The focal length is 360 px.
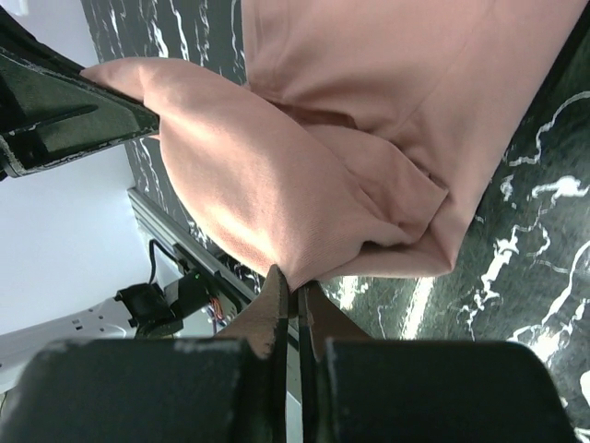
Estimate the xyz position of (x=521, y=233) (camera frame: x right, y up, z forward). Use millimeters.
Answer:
(121, -5, 194)

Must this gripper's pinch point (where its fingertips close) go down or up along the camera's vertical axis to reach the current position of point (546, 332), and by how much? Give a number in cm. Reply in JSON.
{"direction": "down", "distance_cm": 4.3}

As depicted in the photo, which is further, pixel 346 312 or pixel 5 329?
pixel 5 329

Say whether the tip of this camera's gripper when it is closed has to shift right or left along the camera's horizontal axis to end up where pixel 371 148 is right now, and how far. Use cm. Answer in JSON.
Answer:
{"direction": "right", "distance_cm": 4.3}

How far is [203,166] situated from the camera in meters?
0.181

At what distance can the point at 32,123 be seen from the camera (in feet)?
0.657

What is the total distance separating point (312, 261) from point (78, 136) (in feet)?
0.550

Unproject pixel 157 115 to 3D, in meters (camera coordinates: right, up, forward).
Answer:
(-0.085, 0.066, 0.216)

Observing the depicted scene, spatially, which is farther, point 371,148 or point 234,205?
point 371,148

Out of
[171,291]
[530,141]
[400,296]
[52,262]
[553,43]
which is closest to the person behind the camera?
[553,43]

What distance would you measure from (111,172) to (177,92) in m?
0.635

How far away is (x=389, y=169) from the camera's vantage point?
0.200 m

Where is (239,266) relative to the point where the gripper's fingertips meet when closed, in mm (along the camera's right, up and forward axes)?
(-81, -37, 353)

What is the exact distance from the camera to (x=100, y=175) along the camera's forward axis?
2.375ft

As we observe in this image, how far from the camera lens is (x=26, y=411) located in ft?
0.100

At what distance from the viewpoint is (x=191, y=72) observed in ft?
0.656

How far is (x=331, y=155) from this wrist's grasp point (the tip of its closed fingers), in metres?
0.063

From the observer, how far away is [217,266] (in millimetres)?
564

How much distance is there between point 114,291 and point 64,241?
20.0 cm

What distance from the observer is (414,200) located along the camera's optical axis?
197mm

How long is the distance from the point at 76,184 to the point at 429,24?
0.730m

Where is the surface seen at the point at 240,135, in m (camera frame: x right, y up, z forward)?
(-0.027, 0.042, 0.167)

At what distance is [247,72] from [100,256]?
71.5 centimetres

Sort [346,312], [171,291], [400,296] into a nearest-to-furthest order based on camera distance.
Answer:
1. [400,296]
2. [346,312]
3. [171,291]

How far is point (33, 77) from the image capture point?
190mm

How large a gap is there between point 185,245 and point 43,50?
1.473 feet

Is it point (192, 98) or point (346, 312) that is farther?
point (346, 312)
